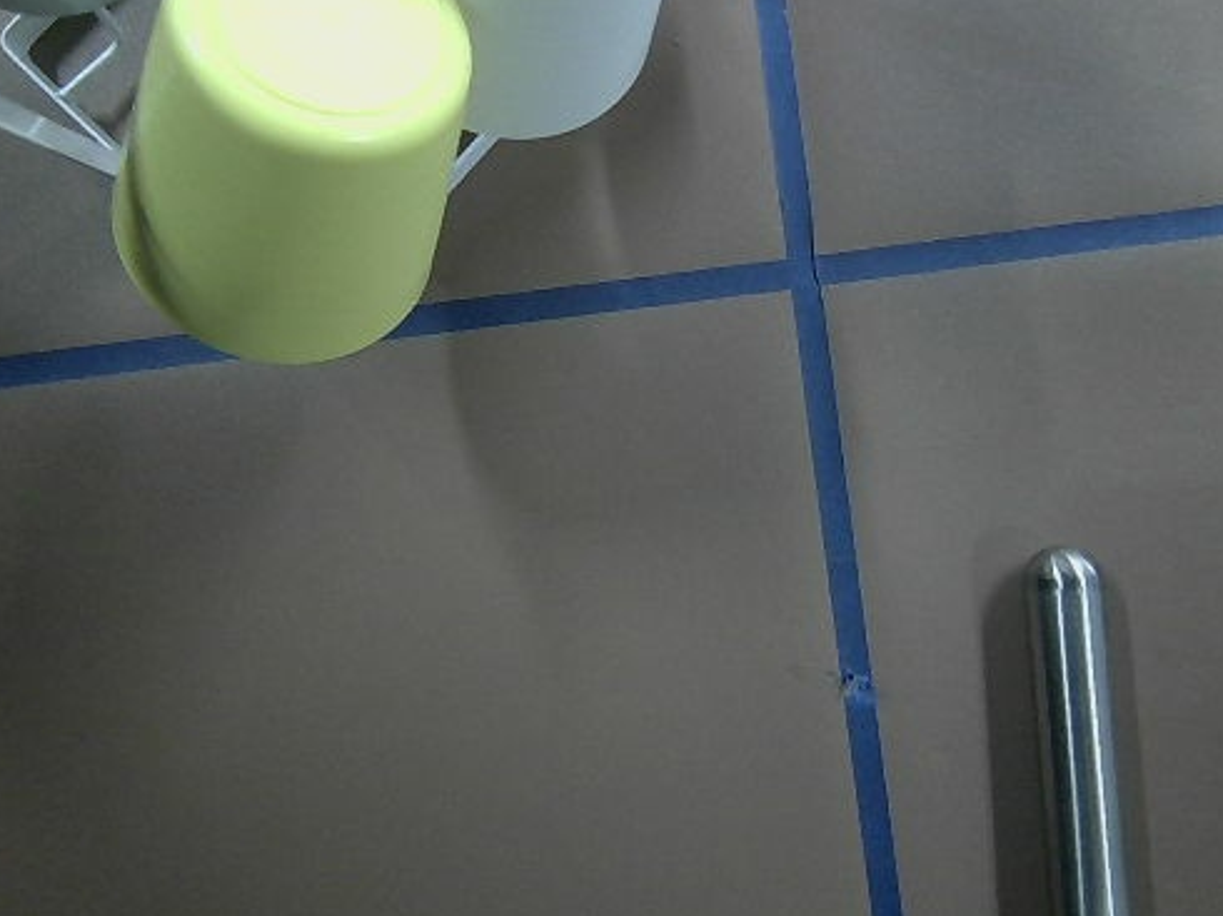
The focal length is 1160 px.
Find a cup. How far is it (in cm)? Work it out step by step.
Location: (305, 78)
Edge pixels: (138, 99), (450, 171)
Apparent size = √((450 - 138)² + (171 - 99)²) = 320 px
True size ≈ 6.1 cm
Depth = focal length · true size / apparent size = 1160 · 6.1 / 320 = 22.1 cm
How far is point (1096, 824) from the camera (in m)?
0.356
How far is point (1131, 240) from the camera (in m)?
0.375
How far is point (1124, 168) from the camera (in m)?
0.375
